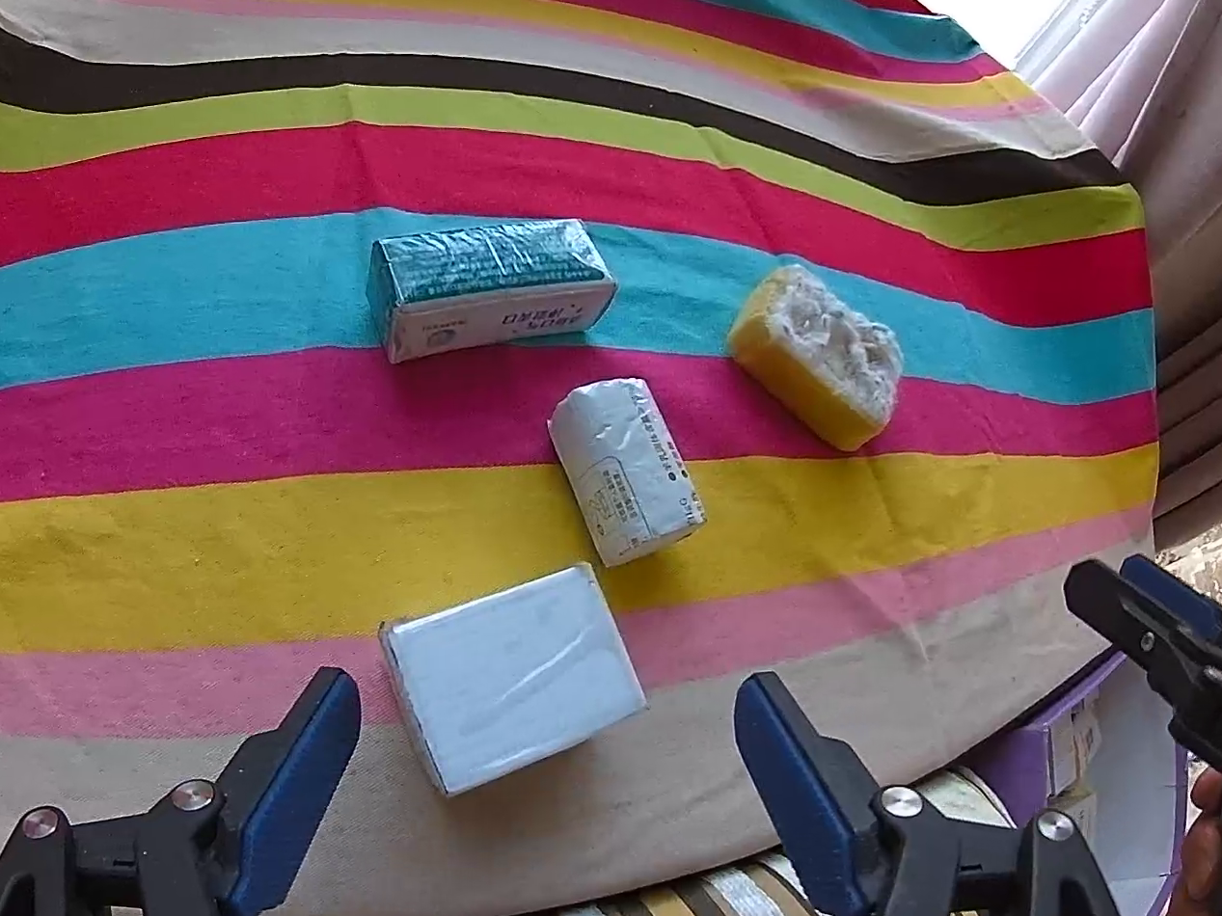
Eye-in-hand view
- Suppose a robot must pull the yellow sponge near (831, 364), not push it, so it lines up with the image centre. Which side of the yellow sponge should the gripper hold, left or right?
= left
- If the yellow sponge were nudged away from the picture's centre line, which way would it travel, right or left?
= right
